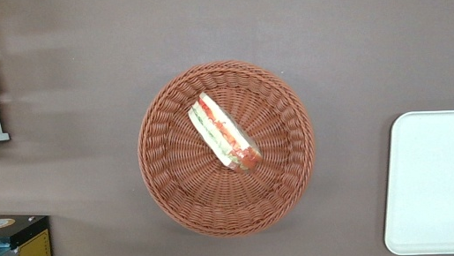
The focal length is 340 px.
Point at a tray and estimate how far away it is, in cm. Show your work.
Position in the image: (445, 208)
Opposite edges: (444, 111), (444, 253)
Apparent span = 253 - 111 = 142 px
Physical span ≈ 26.5 cm
Distance from the camera = focal length × physical span / apparent span = 340 × 26.5 / 142 = 63.5 cm
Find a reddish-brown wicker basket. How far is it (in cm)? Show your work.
Position in the image: (214, 199)
Opposite edges: (165, 87), (288, 210)
Apparent span = √((288 - 165)² + (210 - 87)²) = 174 px
Physical span ≈ 29.0 cm
Distance from the camera = focal length × physical span / apparent span = 340 × 29.0 / 174 = 56.7 cm
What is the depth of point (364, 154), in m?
0.615
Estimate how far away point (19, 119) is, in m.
0.626
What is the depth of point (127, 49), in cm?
59.5
